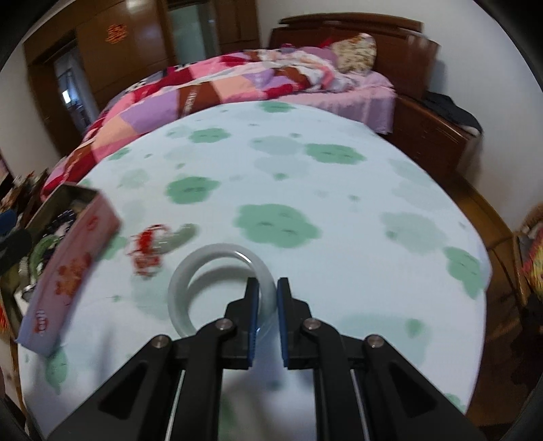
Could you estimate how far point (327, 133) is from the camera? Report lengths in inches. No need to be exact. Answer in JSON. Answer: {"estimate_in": 10}
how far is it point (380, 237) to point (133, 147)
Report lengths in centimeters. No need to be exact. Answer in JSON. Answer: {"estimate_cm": 41}
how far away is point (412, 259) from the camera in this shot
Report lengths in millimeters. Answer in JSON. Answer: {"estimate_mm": 131}
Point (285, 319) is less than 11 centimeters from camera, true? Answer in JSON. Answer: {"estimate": true}
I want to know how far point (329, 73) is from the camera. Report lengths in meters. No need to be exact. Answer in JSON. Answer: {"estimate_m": 0.79}
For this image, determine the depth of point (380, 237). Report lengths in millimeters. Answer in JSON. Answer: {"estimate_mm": 149}
